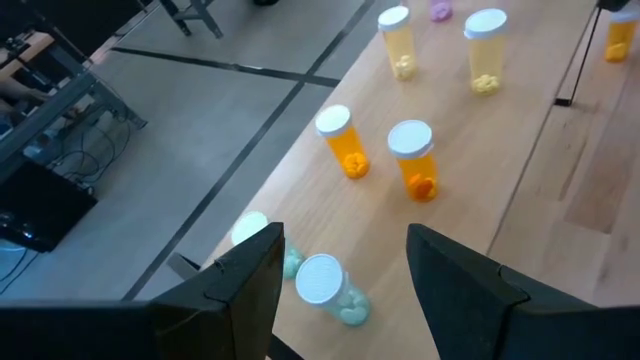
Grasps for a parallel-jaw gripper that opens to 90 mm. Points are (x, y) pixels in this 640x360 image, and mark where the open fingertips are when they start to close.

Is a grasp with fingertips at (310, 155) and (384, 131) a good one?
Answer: Yes

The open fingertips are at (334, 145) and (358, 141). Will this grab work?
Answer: No

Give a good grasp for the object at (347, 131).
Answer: [[318, 159], [373, 130]]

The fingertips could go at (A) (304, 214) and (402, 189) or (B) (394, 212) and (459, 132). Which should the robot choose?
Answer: B

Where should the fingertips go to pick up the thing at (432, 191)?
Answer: [[382, 172], [453, 156]]

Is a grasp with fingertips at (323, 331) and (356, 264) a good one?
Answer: Yes

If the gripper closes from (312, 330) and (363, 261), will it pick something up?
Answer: Yes

